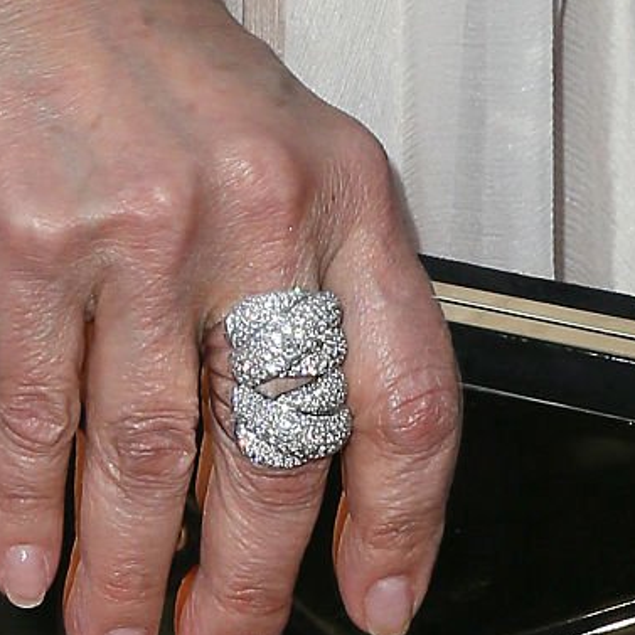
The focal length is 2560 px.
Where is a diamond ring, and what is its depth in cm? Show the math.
Position in the image: (288, 378)
Opposite edges: (285, 288), (292, 465)
Apparent span = sqrt((292 - 285)^2 + (465 - 288)^2) = 177 px
Physical span: about 2.8 cm
Distance from the camera = focal length * physical span / apparent span = 2560 * 2.8 / 177 = 40.5 cm
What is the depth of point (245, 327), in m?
0.410
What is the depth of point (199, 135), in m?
0.403
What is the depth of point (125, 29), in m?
0.409
